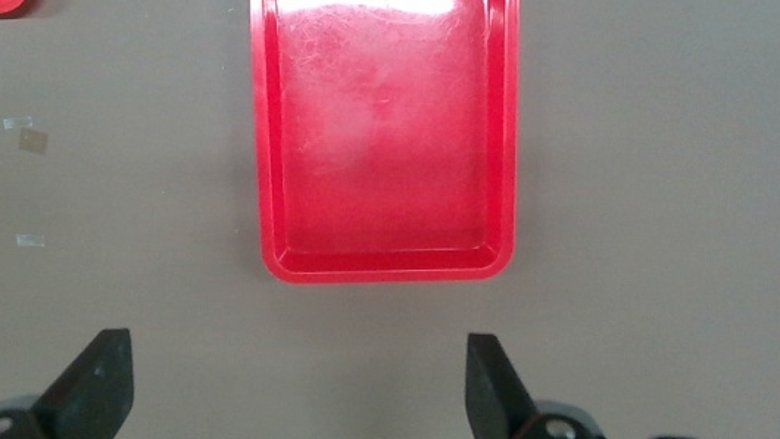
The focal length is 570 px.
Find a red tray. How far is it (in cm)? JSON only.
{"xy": [386, 55], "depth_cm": 59.3}
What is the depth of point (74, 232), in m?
0.628
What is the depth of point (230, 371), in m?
0.649
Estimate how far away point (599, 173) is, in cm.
60.9
